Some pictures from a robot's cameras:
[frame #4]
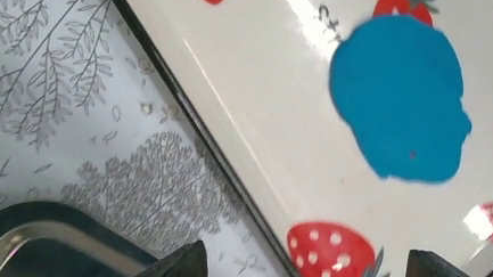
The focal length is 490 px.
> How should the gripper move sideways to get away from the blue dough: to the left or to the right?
Left
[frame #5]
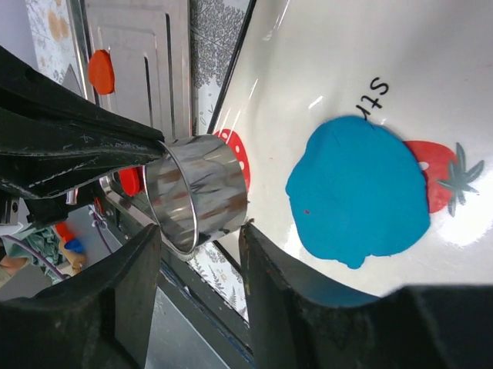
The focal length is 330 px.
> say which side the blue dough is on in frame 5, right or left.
Right
